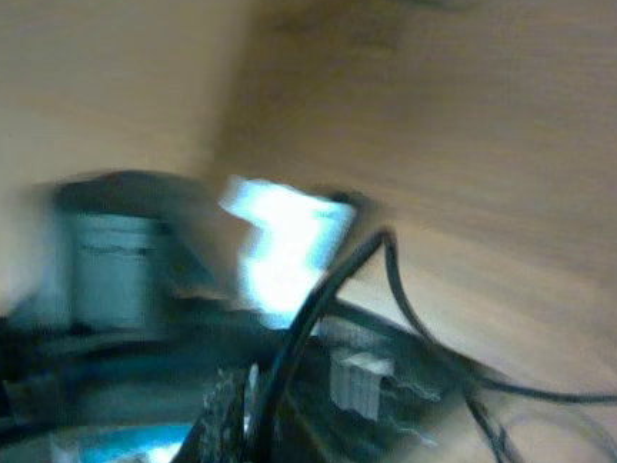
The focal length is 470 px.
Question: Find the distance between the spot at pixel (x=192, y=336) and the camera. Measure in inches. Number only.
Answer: 8.1

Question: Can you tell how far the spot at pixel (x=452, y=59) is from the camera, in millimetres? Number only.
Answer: 526

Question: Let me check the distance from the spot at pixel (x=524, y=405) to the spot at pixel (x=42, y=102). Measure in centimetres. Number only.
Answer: 73.2

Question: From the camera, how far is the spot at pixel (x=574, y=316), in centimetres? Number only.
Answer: 42.5

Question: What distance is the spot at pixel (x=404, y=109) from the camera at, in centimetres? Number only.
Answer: 55.9

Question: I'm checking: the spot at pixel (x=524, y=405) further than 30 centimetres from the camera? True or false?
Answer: True

